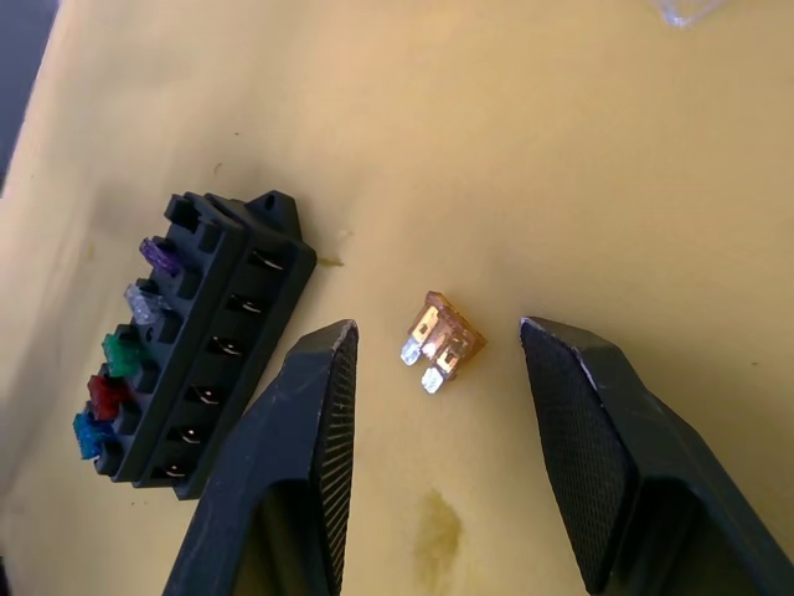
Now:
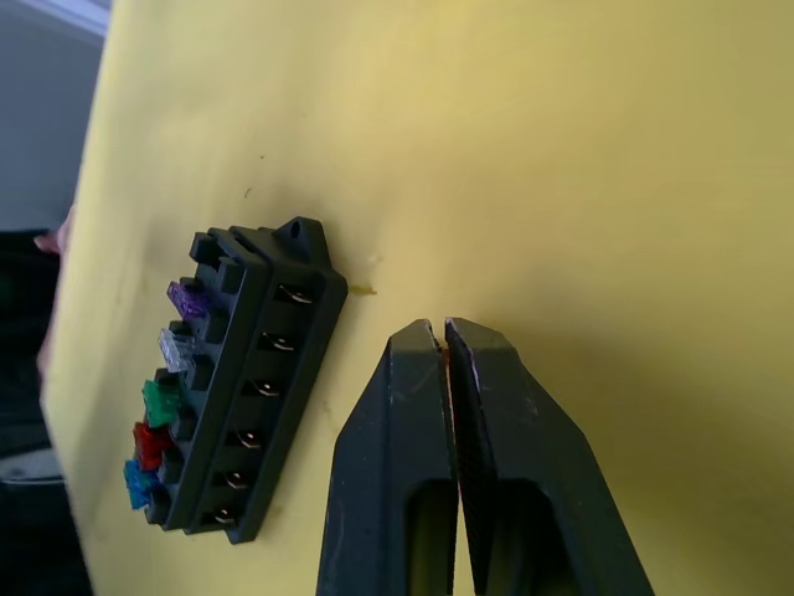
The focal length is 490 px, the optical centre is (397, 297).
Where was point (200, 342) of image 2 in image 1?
[170, 297]
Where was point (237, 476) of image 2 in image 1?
[192, 432]
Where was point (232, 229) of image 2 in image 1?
[207, 195]
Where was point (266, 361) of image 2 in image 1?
[232, 322]
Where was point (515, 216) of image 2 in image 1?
[477, 204]
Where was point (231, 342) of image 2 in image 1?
[202, 298]
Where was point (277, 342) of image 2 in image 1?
[245, 303]
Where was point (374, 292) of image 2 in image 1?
[341, 264]
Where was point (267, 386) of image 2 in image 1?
[230, 346]
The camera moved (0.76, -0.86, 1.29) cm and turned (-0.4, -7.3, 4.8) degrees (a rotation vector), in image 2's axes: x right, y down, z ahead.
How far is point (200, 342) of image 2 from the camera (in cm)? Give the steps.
Same point in image 1: (170, 297)
Lens distortion: small
Without the rotation = (170, 297) rotated by (0.4, 7.3, -4.8) degrees = (243, 309)
Parallax in x = 243 - 200 = 43 px
Pixels from centre = 243 - 397 = -154 px
Depth = (focal length × move right - pixels from centre × move ahead) / parallax = (490 × 0.76 - (-154) × 1.29) / 43 = (372.4 - (-198.66)) / 43 = 571.06 / 43 = 13.3 cm
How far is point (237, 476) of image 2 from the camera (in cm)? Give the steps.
Same point in image 1: (192, 432)
Lens distortion: small
Without the rotation = (192, 432) rotated by (0.4, 7.3, -4.8) degrees = (273, 436)
Parallax in y = 436 - 476 = -40 px
Pixels from centre = 436 - 297 = 139 px
Depth = (focal length × move down - pixels from centre × move ahead) / parallax = (490 × (-0.86) - 139 × 1.29) / (-40) = (-421.4 - 179.31) / (-40) = -600.71 / (-40) = 15.0 cm
